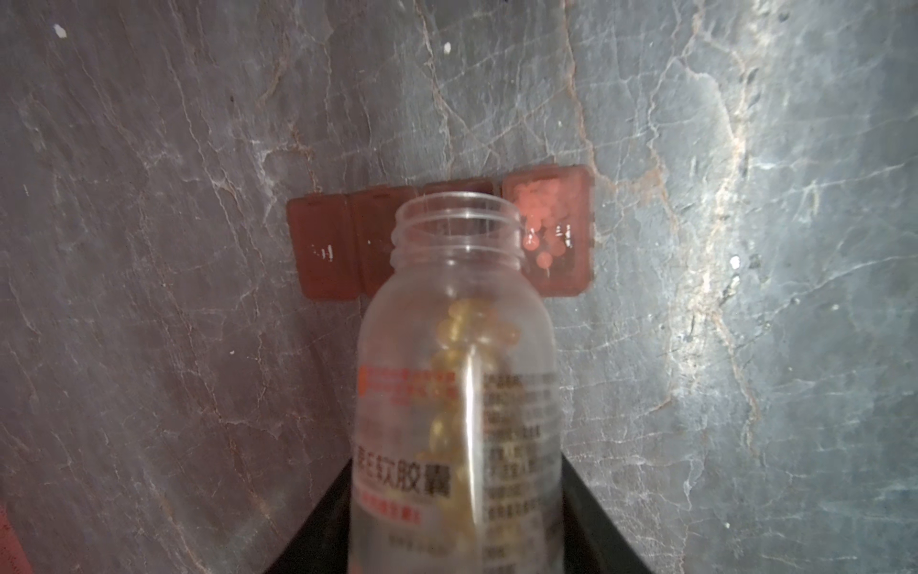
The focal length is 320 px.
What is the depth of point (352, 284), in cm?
13.0
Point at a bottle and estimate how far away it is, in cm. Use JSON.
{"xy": [457, 421], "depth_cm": 6.0}
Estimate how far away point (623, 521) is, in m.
0.153
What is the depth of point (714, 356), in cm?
12.4
